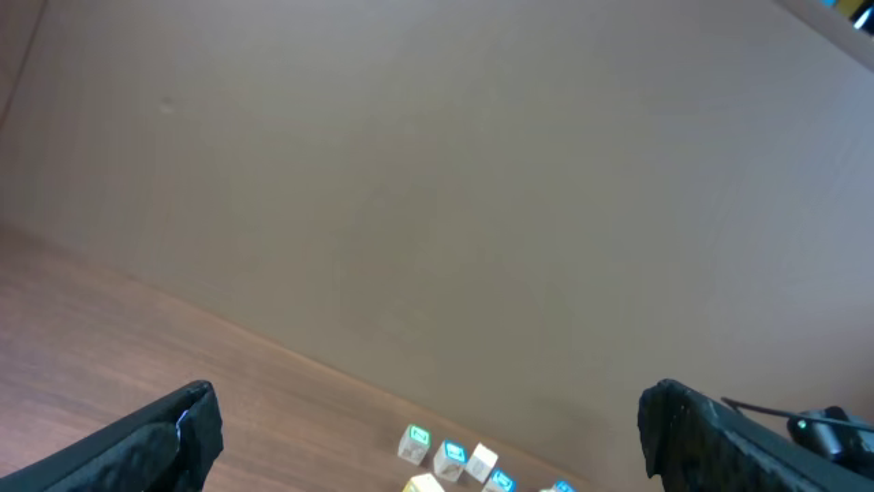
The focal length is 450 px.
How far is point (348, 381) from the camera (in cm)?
64.3
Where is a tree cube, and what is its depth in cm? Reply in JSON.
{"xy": [451, 458], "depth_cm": 54.1}
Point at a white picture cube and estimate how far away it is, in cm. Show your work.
Pixel: (414, 446)
Opposite edges: (407, 460), (422, 428)
Apparent span = √((422 − 407)² + (460 − 428)²) = 35 px
Physical span ≈ 4.1 cm
Distance from the camera = focal length × physical span / apparent span = 450 × 4.1 / 35 = 52.7 cm
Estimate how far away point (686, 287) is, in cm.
66.4
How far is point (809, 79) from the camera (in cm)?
60.3
